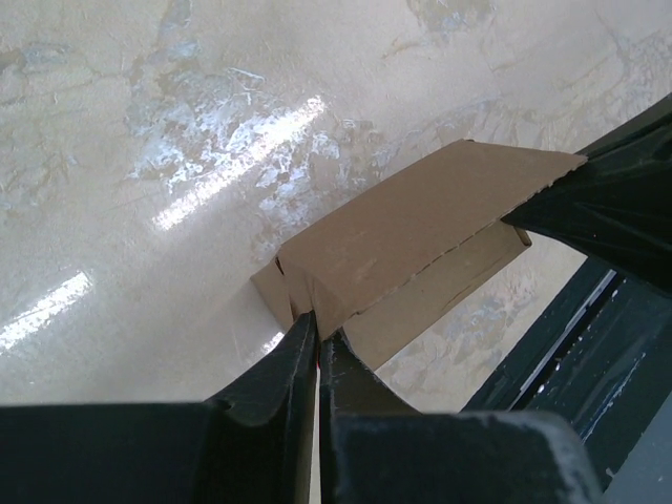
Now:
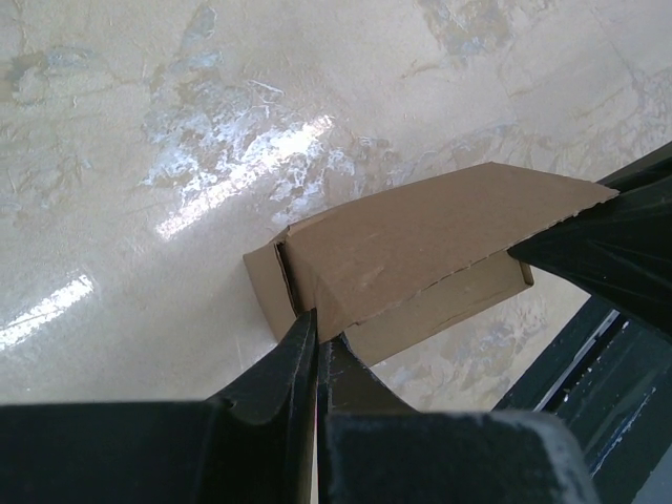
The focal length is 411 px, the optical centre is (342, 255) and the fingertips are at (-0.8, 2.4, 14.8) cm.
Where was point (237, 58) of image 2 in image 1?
[216, 46]
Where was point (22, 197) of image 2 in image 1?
[11, 196]
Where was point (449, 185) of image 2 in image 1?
[430, 171]
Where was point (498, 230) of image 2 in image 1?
[480, 209]
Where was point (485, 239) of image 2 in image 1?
[469, 219]
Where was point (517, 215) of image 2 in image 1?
[495, 192]
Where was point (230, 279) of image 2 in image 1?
[222, 267]
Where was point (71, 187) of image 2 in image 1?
[59, 184]
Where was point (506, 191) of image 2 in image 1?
[481, 169]
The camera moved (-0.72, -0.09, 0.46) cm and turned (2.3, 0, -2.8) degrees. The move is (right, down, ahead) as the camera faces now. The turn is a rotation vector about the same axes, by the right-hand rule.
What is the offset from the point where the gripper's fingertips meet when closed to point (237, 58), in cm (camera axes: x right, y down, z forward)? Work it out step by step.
Match in image 1: (216, 46)
Lens distortion: small
With the camera's turn undone = (216, 46) rotated by (-2.3, 0, 2.8) degrees = (228, 61)
Shift in x = 228 - 237 = -9 px, too small to triangulate
Estimated depth ~ 25.1 cm
Right of the camera ~ -6.5 cm
Down from the camera ~ -12.2 cm
From the fingertips = (right, down, depth) - fingertips = (-6.5, -12.2, 25.1) - (-0.8, 2.4, 14.8) = (-5.7, -14.6, 10.3) cm
Is that point where the fingertips would close? no
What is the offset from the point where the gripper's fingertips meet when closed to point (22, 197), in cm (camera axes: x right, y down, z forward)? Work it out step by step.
Match in image 1: (11, 196)
Lens distortion: small
With the camera's turn undone = (11, 196) rotated by (-2.3, 0, 2.8) degrees = (16, 197)
Shift in x = 16 - 22 = -6 px, too small to triangulate
Estimated depth ~ 21.0 cm
Right of the camera ~ -16.6 cm
Down from the camera ~ -3.0 cm
From the fingertips = (right, down, depth) - fingertips = (-16.6, -3.0, 21.0) - (-0.8, 2.4, 14.8) = (-15.8, -5.4, 6.2) cm
Is that point where the fingertips would close? no
